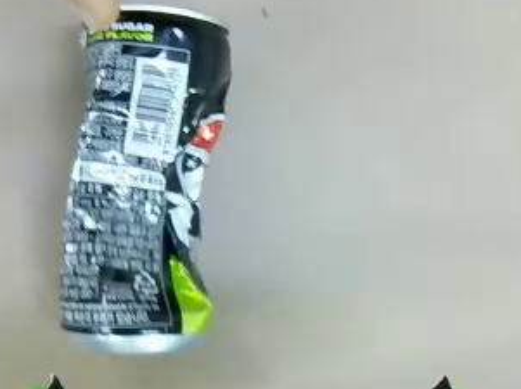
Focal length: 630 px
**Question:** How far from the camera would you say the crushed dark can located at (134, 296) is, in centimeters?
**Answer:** The depth is 19.4 centimeters.

